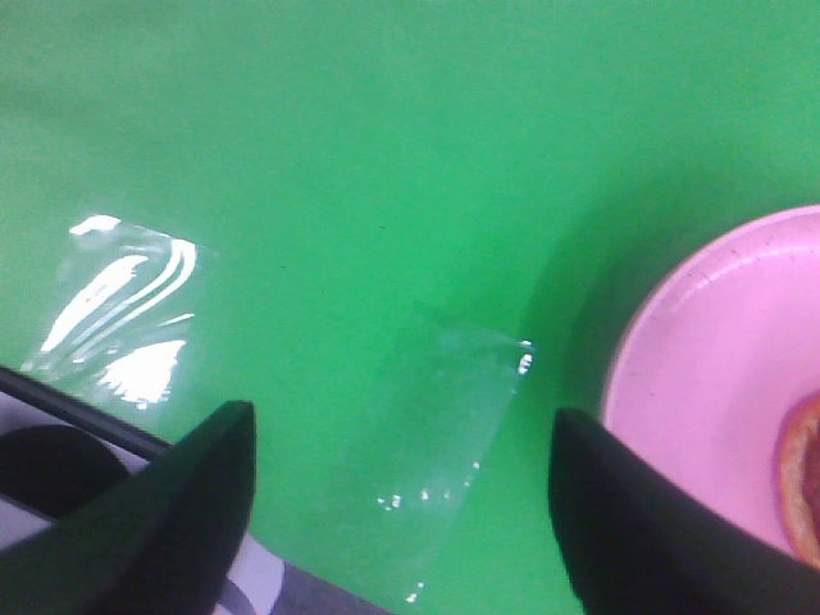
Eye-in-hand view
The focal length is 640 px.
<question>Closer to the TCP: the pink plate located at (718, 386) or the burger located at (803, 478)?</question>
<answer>pink plate</answer>
